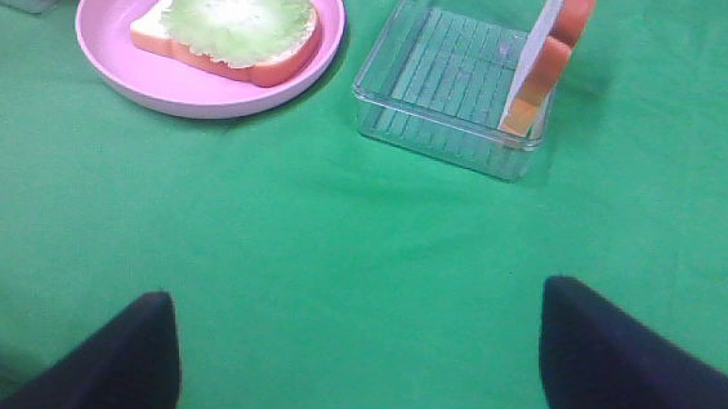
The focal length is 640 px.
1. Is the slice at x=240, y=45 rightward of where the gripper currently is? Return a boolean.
false
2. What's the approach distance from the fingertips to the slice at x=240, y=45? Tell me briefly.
386 millimetres along the approach axis.
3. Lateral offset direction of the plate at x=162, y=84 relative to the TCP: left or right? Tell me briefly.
Hmm, left.
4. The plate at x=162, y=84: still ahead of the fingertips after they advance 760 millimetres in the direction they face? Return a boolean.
false
